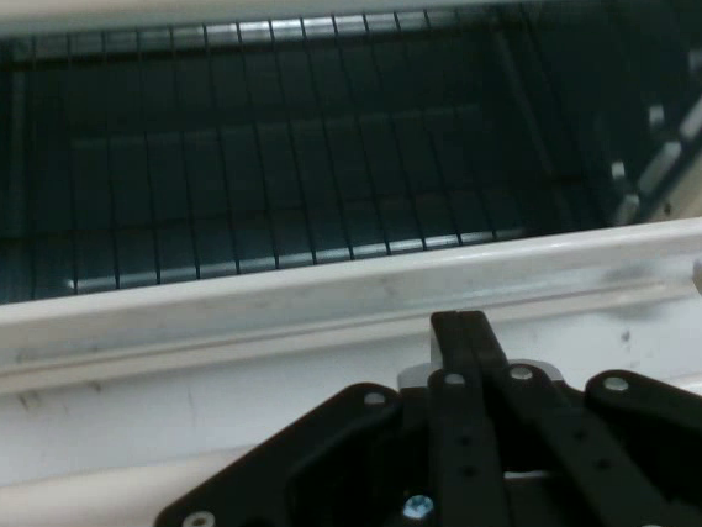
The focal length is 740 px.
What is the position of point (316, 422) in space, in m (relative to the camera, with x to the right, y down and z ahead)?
(-0.006, 0.028, 0.131)

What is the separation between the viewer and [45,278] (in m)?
0.46

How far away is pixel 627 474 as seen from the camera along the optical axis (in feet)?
0.35

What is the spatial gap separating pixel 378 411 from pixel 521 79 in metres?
0.47

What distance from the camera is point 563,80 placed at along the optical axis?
516 mm

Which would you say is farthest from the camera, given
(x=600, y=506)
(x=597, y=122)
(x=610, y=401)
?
(x=597, y=122)

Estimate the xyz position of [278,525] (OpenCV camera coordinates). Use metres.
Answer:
(-0.010, 0.036, 0.104)

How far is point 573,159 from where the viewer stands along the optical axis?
0.51m

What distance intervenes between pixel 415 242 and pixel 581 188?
11.7cm

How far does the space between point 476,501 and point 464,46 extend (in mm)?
524

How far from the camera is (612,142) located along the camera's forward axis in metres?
0.47

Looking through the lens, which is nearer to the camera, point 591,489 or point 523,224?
point 591,489

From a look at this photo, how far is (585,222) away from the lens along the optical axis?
1.635 ft

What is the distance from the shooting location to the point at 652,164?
43.3 centimetres

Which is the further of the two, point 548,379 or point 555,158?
point 555,158

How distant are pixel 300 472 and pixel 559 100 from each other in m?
0.46

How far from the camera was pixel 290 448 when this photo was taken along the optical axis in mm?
123
